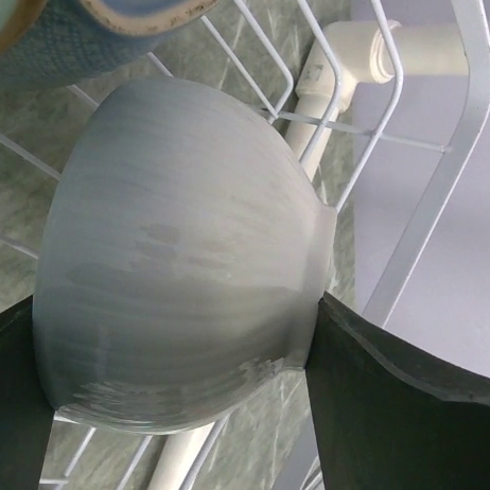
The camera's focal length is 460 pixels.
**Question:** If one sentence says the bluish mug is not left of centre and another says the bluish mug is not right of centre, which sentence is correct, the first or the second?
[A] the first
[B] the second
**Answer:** [B]

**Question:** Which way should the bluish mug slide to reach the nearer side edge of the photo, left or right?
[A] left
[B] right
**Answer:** [A]

